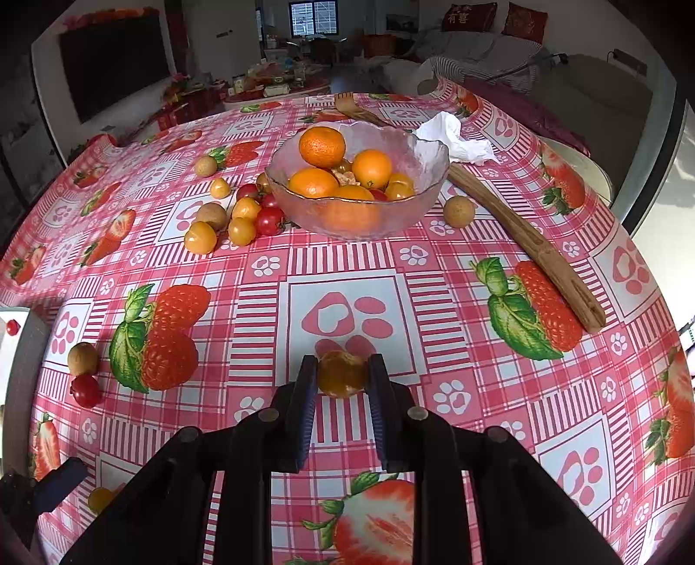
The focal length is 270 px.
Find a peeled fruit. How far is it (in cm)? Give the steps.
Location: (342, 378)
Endpoints: (342, 350), (342, 398)
Size in the image = 398 - 350 = 48 px
True size: about 2.2 cm
Distance = focal length * true size / size in the image = 270 * 2.2 / 48 = 12.4 cm
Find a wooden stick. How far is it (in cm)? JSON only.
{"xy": [534, 248], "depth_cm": 16.3}
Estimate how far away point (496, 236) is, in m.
0.182
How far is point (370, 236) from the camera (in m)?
0.163
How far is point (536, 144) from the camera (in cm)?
20.2
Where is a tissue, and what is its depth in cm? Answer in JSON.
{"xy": [452, 135], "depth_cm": 21.3}
